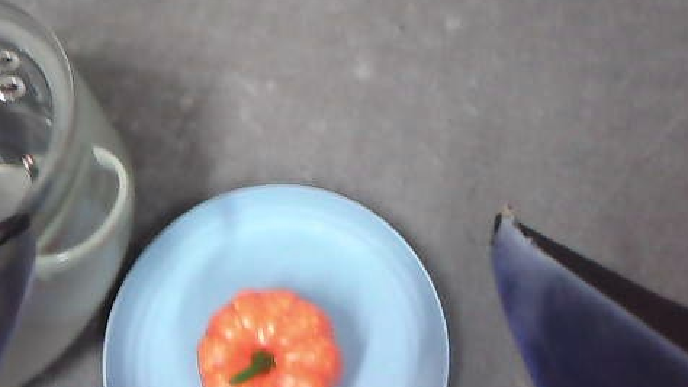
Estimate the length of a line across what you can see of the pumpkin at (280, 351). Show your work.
Real size ~ 7.4 cm
Edges: (197, 357), (336, 348)
Size in pixels = sqrt((336 - 197)**2 + (357 - 348)**2) = 139 px
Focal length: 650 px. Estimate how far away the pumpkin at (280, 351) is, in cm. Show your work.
Depth = focal length * real size / size in pixels = 650 * 7.4 / 139 = 34.6 cm
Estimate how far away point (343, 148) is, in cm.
48.1
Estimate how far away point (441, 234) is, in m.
0.432
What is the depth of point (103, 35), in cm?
58.0
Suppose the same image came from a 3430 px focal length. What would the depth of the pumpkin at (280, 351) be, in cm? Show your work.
Depth = focal length * real size / size in pixels = 3430 * 7.4 / 139 = 182.6 cm
